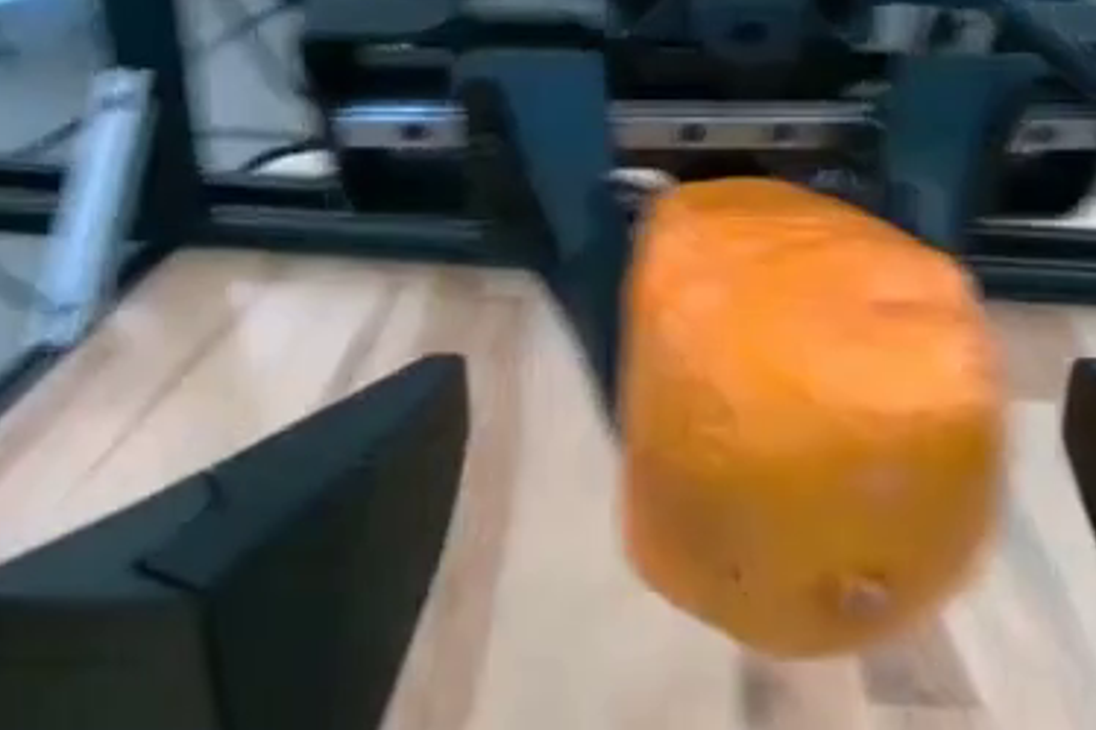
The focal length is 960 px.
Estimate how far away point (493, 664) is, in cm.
31.9
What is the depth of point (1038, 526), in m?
0.400
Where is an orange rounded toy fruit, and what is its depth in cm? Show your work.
Pixel: (813, 394)
Endpoints: (622, 417), (1000, 417)
Span in the image = 1000 - 622 = 378 px
True span: about 4.4 cm
Depth = focal length * true span / span in the image = 960 * 4.4 / 378 = 11.2 cm
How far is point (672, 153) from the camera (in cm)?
21.4
